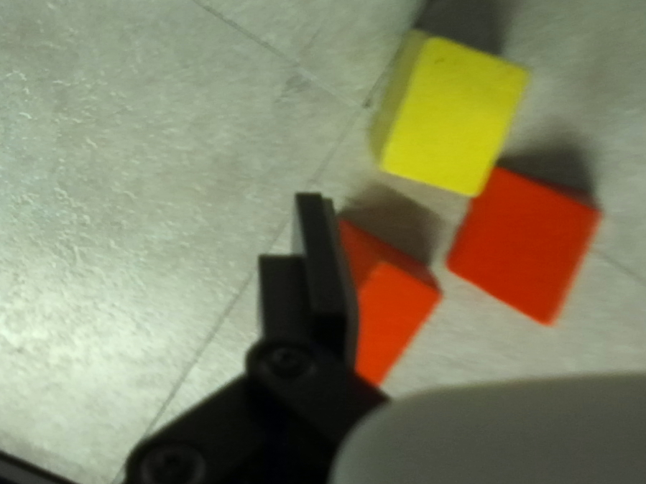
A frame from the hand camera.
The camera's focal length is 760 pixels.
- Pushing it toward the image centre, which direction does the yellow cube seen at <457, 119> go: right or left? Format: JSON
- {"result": "left"}
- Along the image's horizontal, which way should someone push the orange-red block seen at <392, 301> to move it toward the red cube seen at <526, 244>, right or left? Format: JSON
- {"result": "right"}
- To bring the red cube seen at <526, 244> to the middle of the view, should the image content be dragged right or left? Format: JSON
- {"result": "left"}
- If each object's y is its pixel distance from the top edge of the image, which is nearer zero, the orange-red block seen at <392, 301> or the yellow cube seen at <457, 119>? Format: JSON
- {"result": "the yellow cube"}
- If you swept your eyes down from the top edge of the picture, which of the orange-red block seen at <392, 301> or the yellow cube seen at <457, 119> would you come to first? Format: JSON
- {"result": "the yellow cube"}
